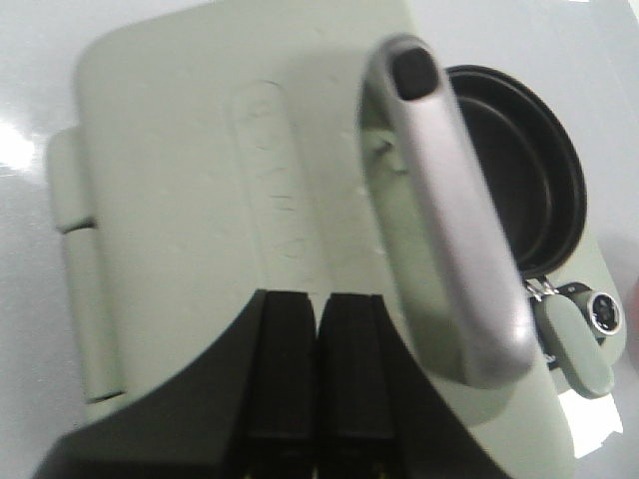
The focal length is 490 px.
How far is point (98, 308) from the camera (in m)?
0.223
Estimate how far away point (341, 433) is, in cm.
7.0
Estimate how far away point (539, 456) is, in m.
0.221
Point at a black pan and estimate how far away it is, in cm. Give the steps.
Location: (529, 160)
Opposite edges: (497, 71), (564, 261)
Apparent size = √((564 - 497)² + (261 - 71)²) = 201 px
Real size ≈ 15.7 cm
Depth = focal length × real size / apparent size = 490 × 15.7 / 201 = 38.3 cm
